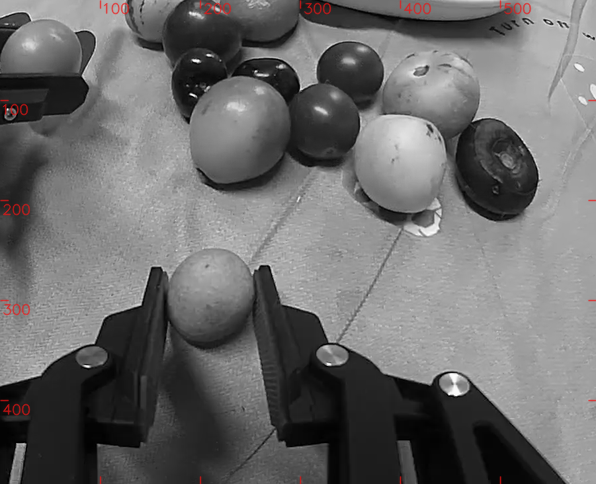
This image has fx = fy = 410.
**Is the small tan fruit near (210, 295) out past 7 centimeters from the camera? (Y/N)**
Y.

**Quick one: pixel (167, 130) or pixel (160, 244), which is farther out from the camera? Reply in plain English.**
My answer is pixel (167, 130).

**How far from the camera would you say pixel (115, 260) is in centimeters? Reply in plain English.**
13.8 centimeters, roughly.

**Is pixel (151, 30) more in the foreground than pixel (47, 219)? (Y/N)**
N.

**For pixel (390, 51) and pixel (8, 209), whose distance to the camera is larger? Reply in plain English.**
Pixel (390, 51).

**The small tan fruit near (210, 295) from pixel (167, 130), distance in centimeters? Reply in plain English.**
Around 9.6 centimeters.

